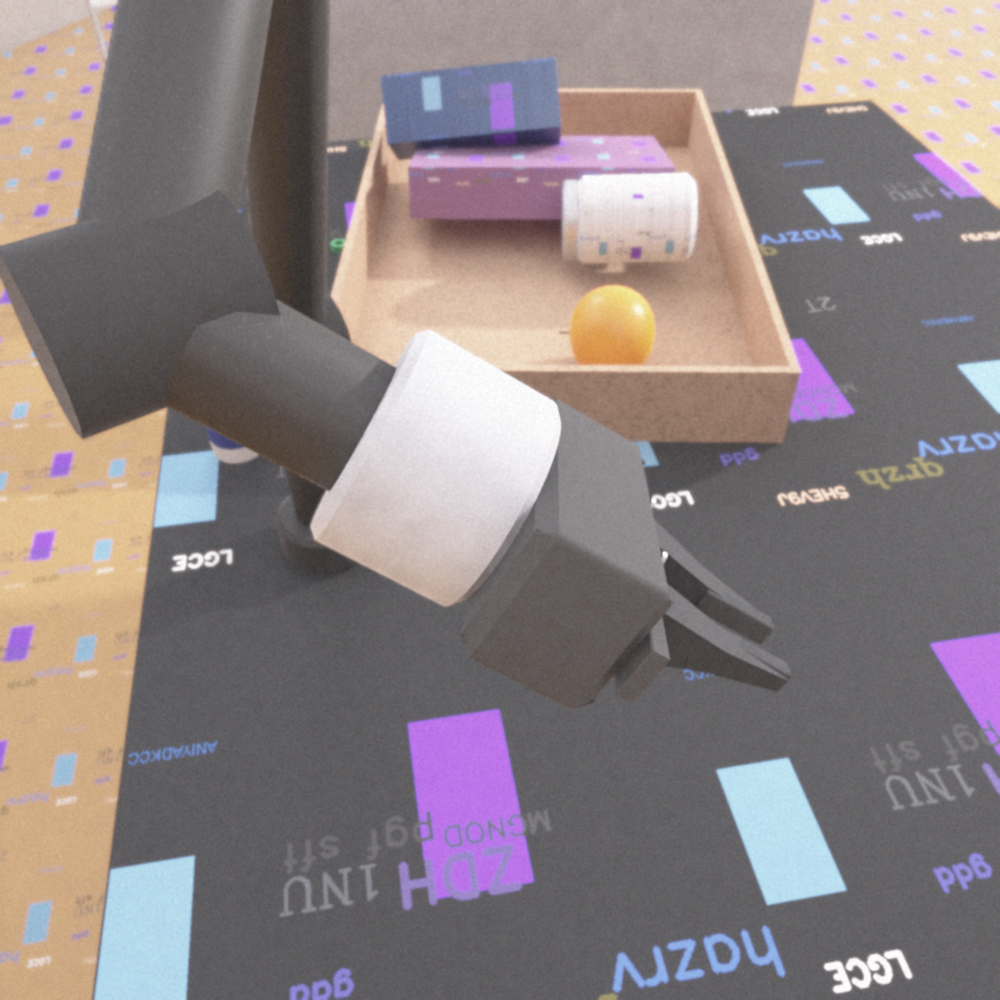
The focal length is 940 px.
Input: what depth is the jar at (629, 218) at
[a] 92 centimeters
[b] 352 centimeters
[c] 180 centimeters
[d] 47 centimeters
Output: a
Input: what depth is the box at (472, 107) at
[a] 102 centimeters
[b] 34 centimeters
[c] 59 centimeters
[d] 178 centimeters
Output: a
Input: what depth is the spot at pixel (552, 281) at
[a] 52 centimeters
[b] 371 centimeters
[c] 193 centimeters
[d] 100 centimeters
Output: d
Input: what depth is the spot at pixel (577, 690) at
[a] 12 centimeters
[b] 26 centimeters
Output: b
